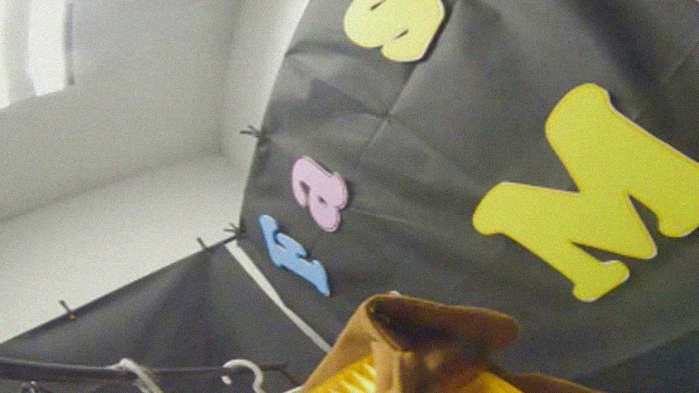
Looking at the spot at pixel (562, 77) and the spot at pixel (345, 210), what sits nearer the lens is the spot at pixel (562, 77).
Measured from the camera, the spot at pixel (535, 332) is 23.8 inches away.
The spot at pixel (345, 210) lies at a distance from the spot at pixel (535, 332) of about 20.4 inches.
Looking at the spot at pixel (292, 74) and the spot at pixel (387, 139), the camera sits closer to the spot at pixel (387, 139).
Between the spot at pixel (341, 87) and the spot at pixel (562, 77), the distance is 17.1 inches.
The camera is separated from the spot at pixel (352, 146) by 29.6 inches.
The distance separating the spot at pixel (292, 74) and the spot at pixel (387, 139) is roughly 12.7 inches.
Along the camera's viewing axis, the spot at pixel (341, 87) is 28.1 inches out.
